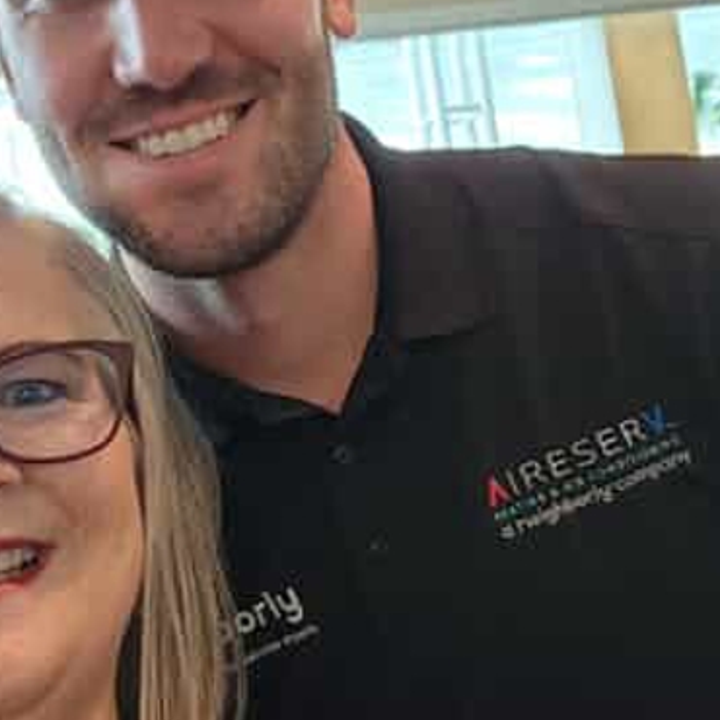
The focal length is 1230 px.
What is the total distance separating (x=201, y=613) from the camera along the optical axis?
1104 millimetres

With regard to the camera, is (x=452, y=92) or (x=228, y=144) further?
(x=452, y=92)

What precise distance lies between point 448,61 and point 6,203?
10217mm

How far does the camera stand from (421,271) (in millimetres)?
1251

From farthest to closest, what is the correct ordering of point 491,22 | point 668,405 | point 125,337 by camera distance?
point 491,22
point 668,405
point 125,337

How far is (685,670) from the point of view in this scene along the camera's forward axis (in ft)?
4.07

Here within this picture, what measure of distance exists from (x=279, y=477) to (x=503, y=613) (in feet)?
0.81

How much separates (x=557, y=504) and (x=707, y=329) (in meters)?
0.23

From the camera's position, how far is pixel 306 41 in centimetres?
116

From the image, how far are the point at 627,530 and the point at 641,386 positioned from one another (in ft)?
0.47

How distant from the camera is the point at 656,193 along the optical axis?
1.33 m

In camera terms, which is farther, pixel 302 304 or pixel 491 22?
pixel 491 22

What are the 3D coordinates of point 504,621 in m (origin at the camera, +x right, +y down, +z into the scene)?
(0.13, 0.24, 1.17)

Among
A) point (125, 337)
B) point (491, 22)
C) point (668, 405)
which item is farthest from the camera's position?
point (491, 22)

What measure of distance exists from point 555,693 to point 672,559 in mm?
184

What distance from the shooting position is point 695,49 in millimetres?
11589

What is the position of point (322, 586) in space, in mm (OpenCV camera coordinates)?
(-37, 215, 1175)

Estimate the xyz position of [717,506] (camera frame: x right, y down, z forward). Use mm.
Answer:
(358, 147, 1276)

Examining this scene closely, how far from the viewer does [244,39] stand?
1127 mm

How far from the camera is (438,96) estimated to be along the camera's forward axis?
10.9 meters

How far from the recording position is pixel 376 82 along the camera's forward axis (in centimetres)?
1073

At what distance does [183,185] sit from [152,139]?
0.06 meters

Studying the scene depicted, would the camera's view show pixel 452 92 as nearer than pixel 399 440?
No
